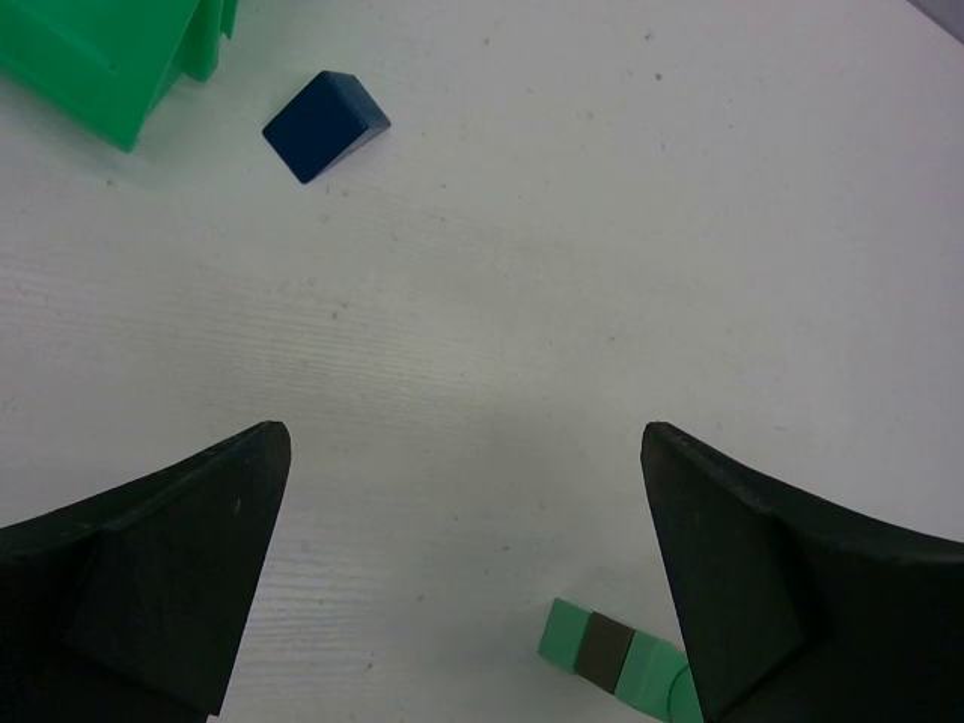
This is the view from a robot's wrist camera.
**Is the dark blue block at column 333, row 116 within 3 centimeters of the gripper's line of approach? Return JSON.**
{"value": false}

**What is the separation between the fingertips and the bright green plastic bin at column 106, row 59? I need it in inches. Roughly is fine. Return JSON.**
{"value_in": 7}

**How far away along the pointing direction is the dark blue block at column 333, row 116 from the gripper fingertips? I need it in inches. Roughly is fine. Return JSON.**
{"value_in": 7}

